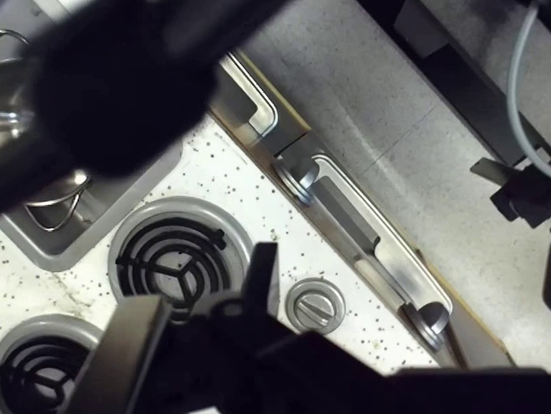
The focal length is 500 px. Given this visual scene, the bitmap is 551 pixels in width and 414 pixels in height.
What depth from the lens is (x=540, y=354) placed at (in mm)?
982

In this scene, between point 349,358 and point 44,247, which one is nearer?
point 349,358

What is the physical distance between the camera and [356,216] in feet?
1.800

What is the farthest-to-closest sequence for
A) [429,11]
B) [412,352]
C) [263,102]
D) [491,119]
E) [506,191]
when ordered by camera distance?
1. [491,119]
2. [263,102]
3. [412,352]
4. [506,191]
5. [429,11]

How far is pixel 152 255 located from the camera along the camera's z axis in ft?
1.424

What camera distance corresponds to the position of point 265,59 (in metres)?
0.959

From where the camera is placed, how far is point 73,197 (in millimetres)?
449

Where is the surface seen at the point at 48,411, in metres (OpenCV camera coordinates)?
(-0.205, 0.187, 0.480)

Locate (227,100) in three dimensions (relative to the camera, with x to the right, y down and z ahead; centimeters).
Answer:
(-4.7, -10.7, 50.6)

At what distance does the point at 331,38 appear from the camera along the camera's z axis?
93.2cm

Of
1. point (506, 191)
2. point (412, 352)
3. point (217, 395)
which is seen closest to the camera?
point (217, 395)

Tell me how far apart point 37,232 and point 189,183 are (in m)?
0.139

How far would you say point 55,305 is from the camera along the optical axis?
0.478 metres

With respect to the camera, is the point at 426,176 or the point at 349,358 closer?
the point at 349,358

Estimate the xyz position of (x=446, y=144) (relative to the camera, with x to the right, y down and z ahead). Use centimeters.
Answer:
(33.5, -12.3, 93.8)

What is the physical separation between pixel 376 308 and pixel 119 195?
0.797 feet

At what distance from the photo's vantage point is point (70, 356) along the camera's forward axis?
0.468 meters

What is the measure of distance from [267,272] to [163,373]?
3.9 centimetres

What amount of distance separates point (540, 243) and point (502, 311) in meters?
0.159

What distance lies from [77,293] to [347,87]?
2.127ft

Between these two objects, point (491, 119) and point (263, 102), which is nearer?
point (263, 102)

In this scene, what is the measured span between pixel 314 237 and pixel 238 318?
31.9 cm

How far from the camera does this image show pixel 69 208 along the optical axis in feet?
1.485
